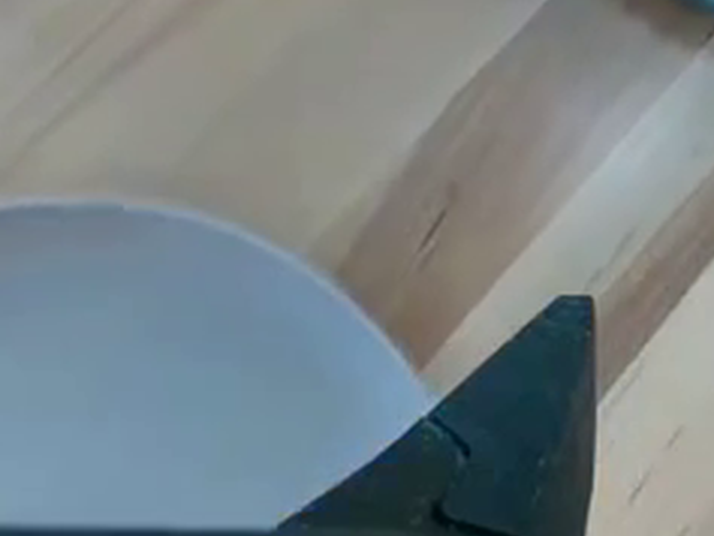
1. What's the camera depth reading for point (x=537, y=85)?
About 0.277 metres.
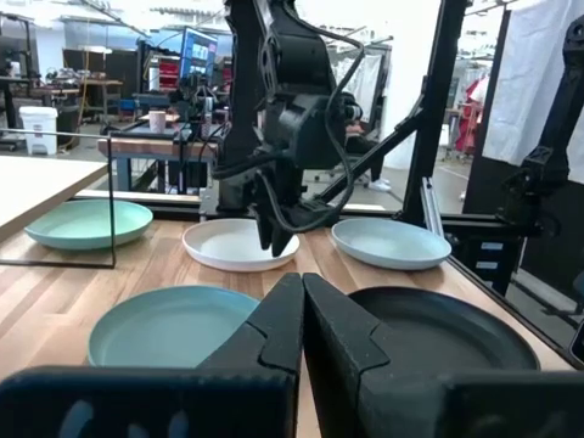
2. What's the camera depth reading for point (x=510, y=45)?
About 2.799 metres.
